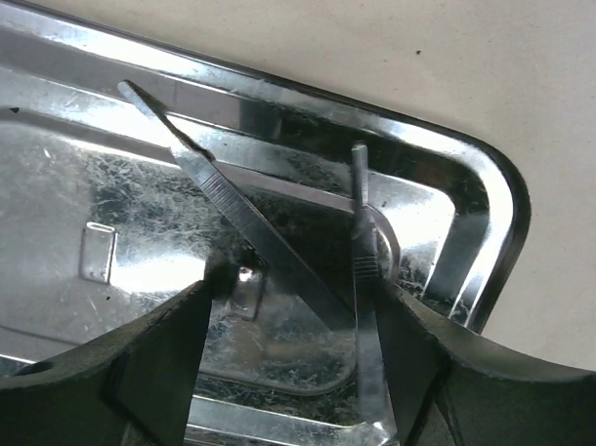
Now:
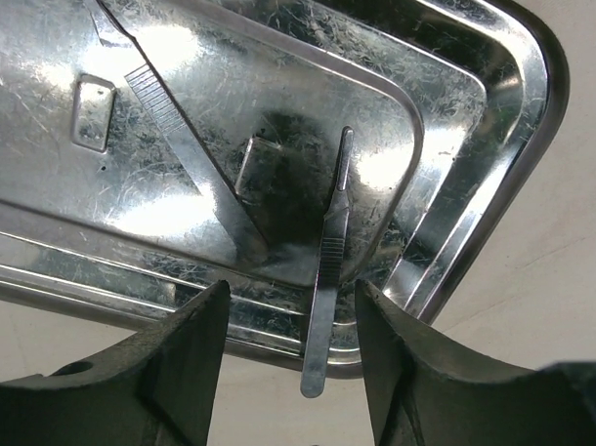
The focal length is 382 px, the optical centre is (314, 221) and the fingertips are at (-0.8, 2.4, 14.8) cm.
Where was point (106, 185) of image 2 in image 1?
[110, 312]
